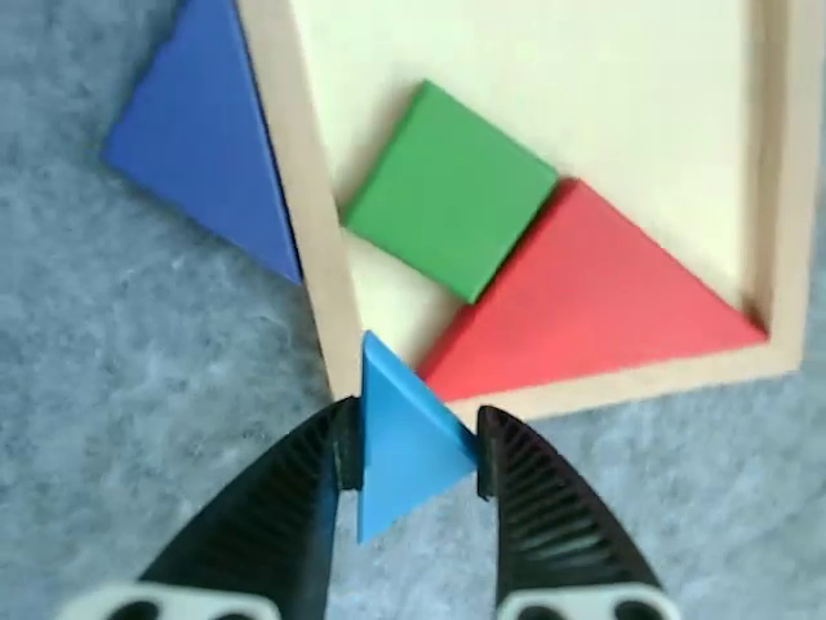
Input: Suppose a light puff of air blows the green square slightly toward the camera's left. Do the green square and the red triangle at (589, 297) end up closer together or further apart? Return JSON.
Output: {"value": "further apart"}
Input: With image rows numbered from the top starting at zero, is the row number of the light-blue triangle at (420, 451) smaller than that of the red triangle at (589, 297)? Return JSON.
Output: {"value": "no"}
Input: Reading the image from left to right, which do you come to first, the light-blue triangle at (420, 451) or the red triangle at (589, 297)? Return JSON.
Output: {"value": "the light-blue triangle"}
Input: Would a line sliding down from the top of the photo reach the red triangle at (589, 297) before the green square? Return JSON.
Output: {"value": "no"}
